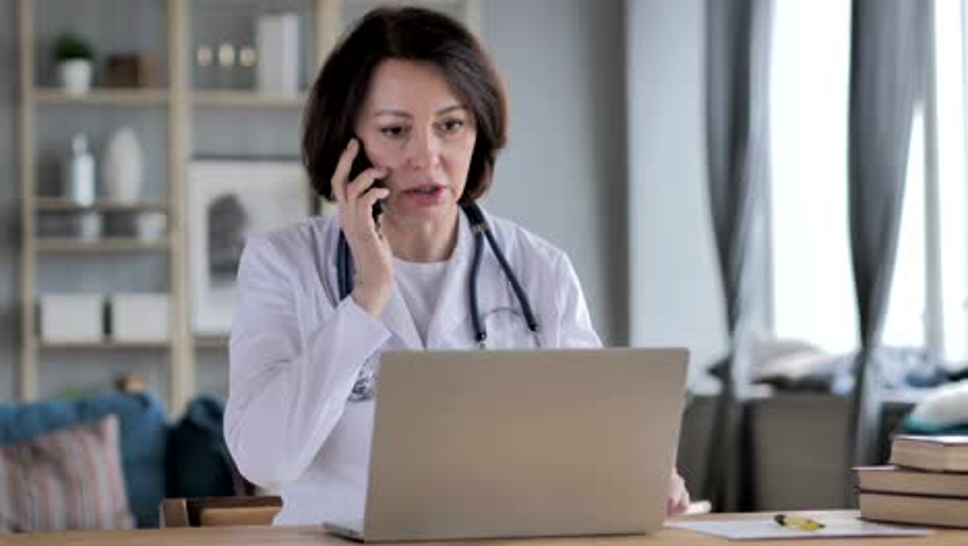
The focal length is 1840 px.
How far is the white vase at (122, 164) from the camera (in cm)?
757.4
